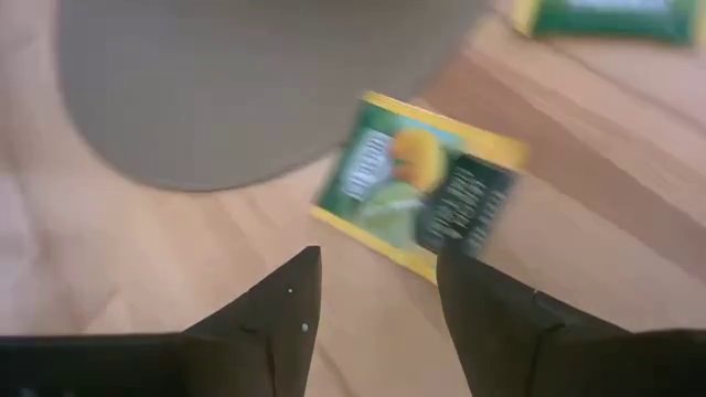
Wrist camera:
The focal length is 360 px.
left or right for the green-yellow packet @ [663, 20] -> right
What is the remaining forward travel for the fingers to reach the green-yellow packet @ [663, 20]? -> about 5.2 cm
Up-down offset from the TCP line to the green-yellow packet @ [663, 20], per the wrist camera? -> up 7.2 cm
